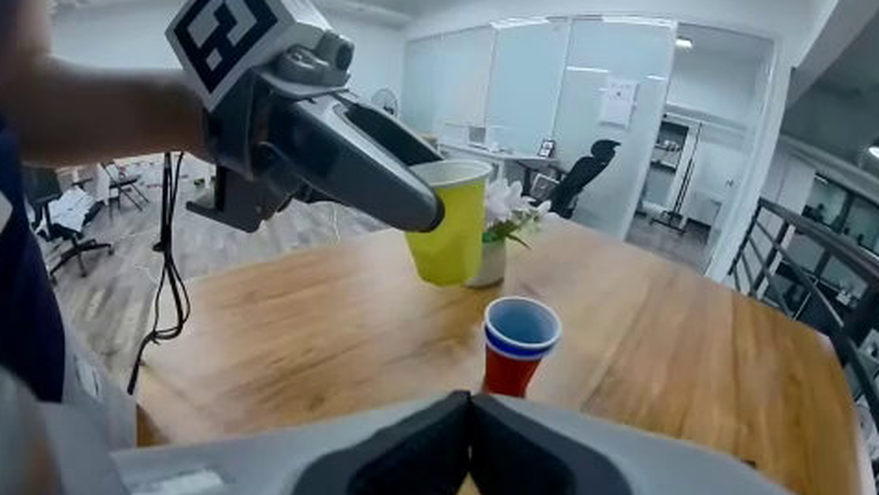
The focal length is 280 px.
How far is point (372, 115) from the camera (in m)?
0.19
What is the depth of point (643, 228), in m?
3.76
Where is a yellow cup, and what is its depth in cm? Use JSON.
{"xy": [453, 224], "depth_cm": 16.7}
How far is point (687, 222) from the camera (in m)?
3.85
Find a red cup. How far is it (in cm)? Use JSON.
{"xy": [517, 344], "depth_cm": 23.9}
